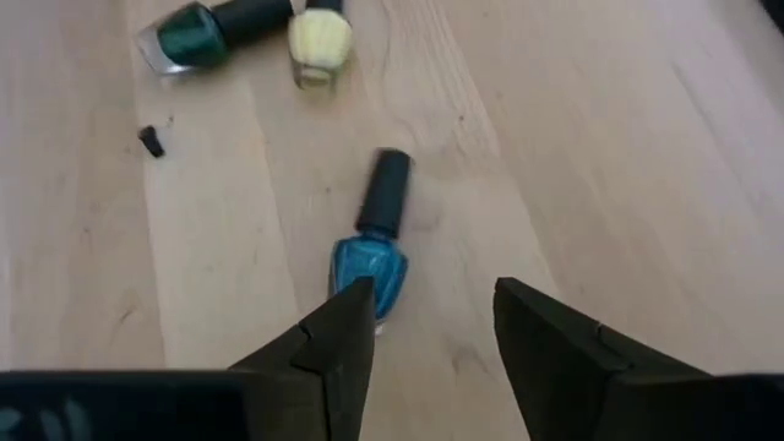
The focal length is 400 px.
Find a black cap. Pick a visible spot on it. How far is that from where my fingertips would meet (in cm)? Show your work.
Where the fingertips would meet: pixel (433, 291), depth ~ 10.9 cm
Black cap: pixel (380, 218), depth ~ 14.0 cm
Ahead = object depth - fingertip depth = 14.0 - 10.9 = 3.1 cm
Right of the fingertips ~ -1.6 cm
Down from the fingertips ~ -2.0 cm
Straight-line distance = sqrt(ahead**2 + right**2 + down**2) = sqrt(3.1**2 + (-1.6)**2 + (-2.0)**2) = 4.0 cm
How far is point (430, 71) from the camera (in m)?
0.180
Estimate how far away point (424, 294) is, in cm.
14.7
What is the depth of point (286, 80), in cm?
17.4
